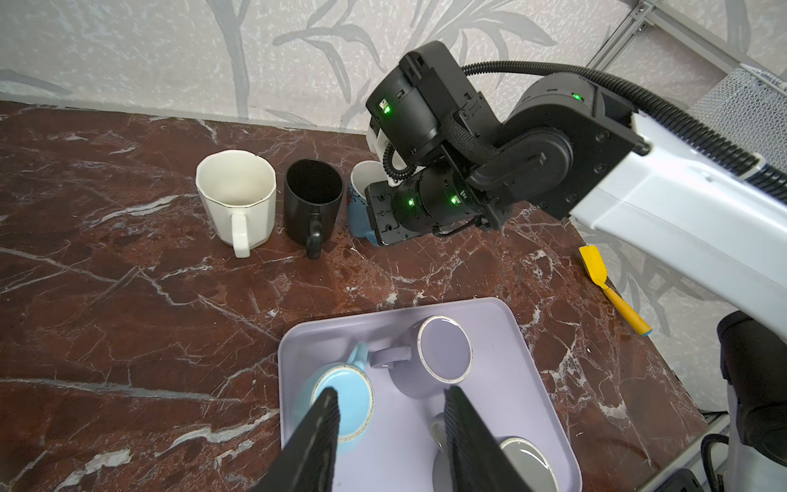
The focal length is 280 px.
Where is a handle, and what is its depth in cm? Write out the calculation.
Position in the image: (239, 217)
Opposite edges: (237, 211), (242, 257)
Span in pixels = sqrt((242 - 237)^2 + (257 - 211)^2) = 46 px
Physical span ≈ 4.9 cm
Depth = focal length * physical span / span in pixels = 280 * 4.9 / 46 = 29.8 cm
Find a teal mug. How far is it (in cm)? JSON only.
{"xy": [342, 376], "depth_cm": 25.7}
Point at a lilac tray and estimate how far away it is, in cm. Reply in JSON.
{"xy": [389, 462], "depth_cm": 32.4}
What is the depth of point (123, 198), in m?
0.380
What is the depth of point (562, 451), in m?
0.396
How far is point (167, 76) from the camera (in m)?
0.464
